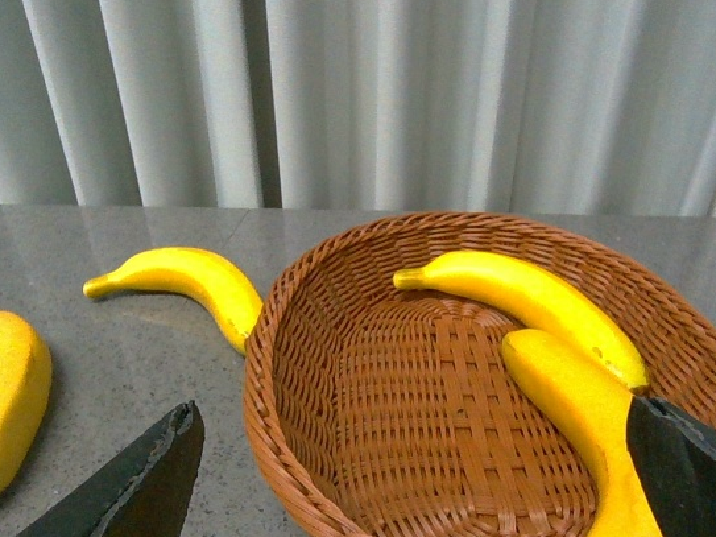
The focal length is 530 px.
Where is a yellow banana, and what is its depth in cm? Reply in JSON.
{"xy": [507, 283], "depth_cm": 38.4}
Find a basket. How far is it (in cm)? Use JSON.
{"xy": [396, 437], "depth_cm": 29.4}
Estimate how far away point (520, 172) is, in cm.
63.8
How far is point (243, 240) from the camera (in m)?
0.554
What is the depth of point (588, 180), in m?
0.621
